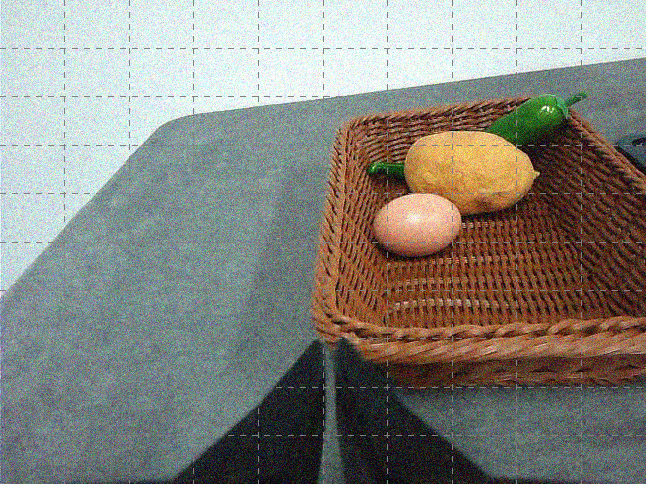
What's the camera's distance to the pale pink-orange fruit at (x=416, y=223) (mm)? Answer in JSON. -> {"estimate_mm": 301}
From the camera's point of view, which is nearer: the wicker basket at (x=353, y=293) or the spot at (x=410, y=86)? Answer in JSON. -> {"estimate": "wicker basket at (x=353, y=293)"}
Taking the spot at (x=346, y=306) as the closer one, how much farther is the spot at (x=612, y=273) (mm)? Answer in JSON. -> {"estimate_mm": 39}
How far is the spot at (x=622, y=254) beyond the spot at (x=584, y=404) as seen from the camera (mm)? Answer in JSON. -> {"estimate_mm": 42}
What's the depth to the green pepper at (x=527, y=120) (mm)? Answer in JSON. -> {"estimate_mm": 364}
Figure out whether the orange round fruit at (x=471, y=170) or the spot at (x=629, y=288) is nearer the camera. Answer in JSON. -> {"estimate": "spot at (x=629, y=288)"}
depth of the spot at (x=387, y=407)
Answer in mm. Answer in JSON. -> {"estimate_mm": 86}
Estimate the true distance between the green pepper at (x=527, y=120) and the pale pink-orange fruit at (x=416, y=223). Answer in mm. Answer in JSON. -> {"estimate_mm": 145}
